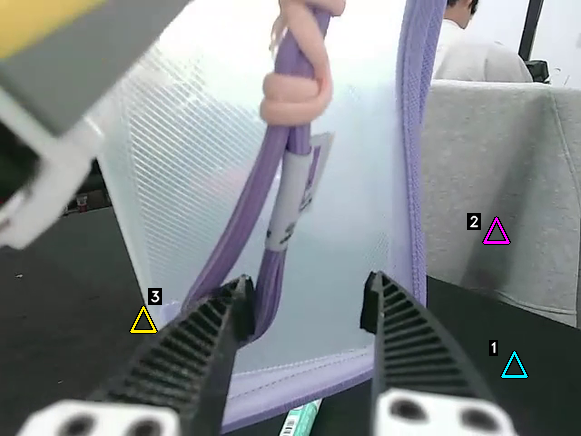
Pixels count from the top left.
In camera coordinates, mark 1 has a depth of 0.379 m.
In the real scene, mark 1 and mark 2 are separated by 0.288 m, point to point.
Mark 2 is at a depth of 0.621 m.
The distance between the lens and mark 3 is 0.439 m.
